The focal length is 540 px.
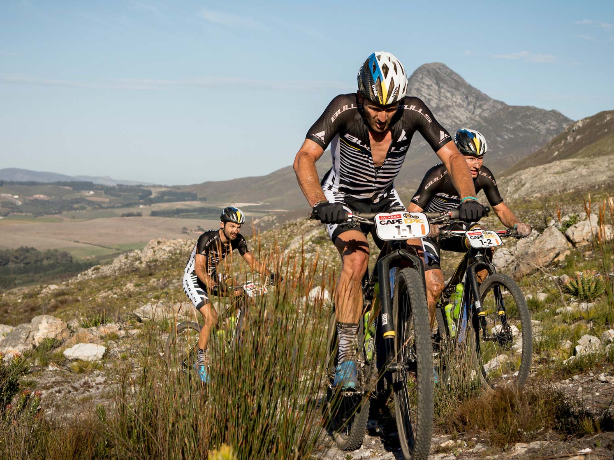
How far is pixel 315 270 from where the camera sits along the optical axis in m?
2.96

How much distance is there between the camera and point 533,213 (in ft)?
64.5

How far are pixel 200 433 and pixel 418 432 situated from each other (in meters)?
1.32

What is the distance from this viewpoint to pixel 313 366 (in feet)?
10.8

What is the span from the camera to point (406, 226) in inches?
143

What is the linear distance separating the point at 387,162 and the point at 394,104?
0.56 metres

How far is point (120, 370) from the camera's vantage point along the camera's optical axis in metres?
3.96

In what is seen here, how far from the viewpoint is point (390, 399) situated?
5.28 m

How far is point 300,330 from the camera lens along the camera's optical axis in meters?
3.17

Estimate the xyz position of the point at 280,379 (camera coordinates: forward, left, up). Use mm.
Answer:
(3012, 151, -840)

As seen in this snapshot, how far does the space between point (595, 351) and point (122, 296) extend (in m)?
19.7

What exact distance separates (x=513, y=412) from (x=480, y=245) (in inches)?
70.5

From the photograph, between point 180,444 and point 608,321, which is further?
point 608,321

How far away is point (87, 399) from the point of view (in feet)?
22.2

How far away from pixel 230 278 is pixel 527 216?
1798 centimetres

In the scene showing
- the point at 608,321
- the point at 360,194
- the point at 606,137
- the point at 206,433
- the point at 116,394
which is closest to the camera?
the point at 206,433

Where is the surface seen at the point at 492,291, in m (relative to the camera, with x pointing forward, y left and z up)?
(5.59, -1.92, -0.64)

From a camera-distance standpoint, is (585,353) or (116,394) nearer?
(116,394)

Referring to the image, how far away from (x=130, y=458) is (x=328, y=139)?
2.64m

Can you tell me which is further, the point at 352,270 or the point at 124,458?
the point at 352,270

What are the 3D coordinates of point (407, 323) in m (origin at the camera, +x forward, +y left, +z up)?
(3.73, -0.69, -0.64)

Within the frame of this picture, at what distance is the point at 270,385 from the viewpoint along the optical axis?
119 inches

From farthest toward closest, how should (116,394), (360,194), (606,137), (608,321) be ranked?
(606,137)
(608,321)
(360,194)
(116,394)
